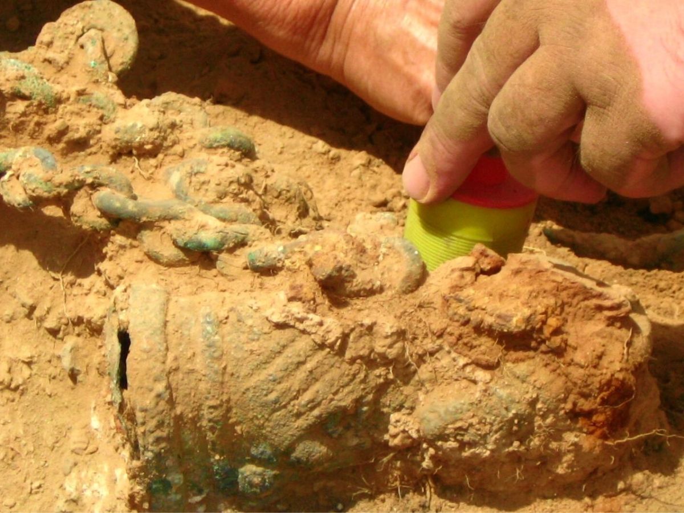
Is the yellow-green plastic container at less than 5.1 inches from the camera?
nope
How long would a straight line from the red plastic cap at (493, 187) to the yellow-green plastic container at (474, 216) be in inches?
about 0.4 inches
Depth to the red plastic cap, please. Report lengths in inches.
about 12.4 inches
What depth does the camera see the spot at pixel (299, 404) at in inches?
about 11.4 inches
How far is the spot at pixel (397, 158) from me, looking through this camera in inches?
about 15.4 inches
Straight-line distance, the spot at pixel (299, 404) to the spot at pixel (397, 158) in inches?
about 4.9 inches
